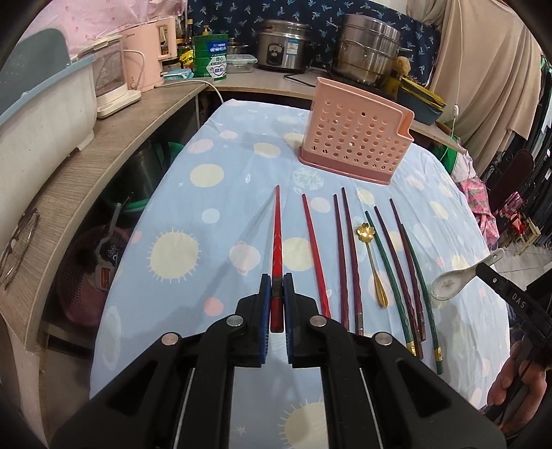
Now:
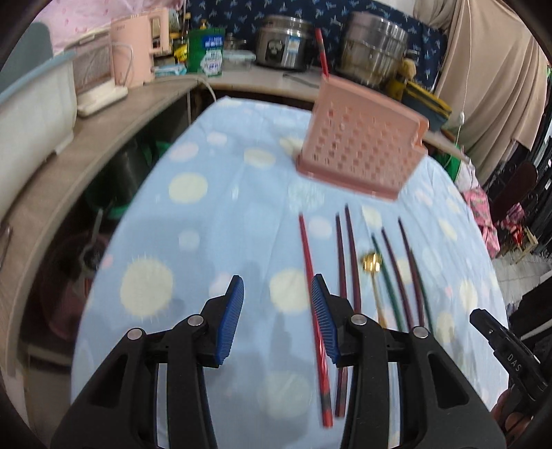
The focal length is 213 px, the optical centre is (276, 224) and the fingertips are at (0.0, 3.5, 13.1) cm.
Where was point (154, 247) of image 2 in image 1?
[180, 222]
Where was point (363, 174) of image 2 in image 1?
[357, 161]
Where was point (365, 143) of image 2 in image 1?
[356, 134]
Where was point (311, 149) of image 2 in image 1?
[310, 141]
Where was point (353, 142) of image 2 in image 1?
[346, 134]
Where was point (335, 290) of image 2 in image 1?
[335, 254]
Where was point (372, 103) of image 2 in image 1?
[361, 98]
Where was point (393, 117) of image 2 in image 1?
[379, 109]
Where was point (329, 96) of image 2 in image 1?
[323, 94]
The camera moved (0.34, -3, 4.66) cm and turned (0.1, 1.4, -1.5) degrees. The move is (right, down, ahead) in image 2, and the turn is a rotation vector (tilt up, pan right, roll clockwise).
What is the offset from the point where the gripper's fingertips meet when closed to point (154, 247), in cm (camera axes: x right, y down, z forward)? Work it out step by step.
Match in image 1: (180, 222)
Lens distortion: too large to triangulate
Depth ~ 20.0 cm
Right of the camera ~ -13.1 cm
Down from the camera ~ 2.5 cm
Offset = (right, down, depth) - fingertips = (-13.1, 2.5, 20.0) - (0.0, 3.5, 13.1) = (-13.1, -1.0, 6.9) cm
Would the fingertips close on that exact spot? no
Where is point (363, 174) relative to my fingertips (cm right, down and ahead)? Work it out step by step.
Match in image 1: (357, 161)
Lens distortion: small
Corrected for the turn = (357, 161) rotated by (-0.1, -1.4, 1.5) degrees = (353, 164)
Disparity in x = 353 - 363 = -10 px
Pixels from centre = 353 - 276 = 77 px
Depth = (focal length * move right - pixels from centre * move ahead) / disparity = (213 * 0.34 - 77 * 4.66) / (-10) = (72.42 - 358.82) / (-10) = -286.4 / (-10) = 28.6 cm
Right of the camera ~ 12.7 cm
Down from the camera ~ -7.3 cm
Offset = (right, down, depth) - fingertips = (12.7, -7.3, 28.6) - (0.0, 3.5, 13.1) = (12.7, -10.8, 15.5) cm
Would the fingertips close on that exact spot? no
